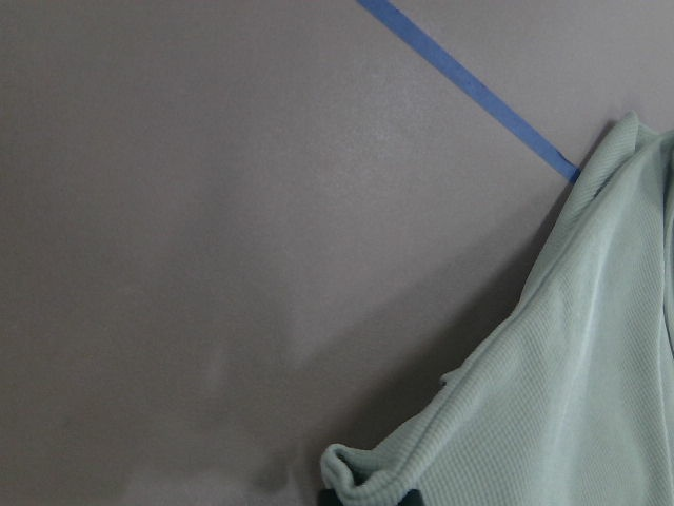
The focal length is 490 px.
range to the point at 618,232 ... 25 cm
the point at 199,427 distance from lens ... 16 cm
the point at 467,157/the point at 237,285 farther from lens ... the point at 467,157
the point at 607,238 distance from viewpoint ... 24 cm
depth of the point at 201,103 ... 16 cm
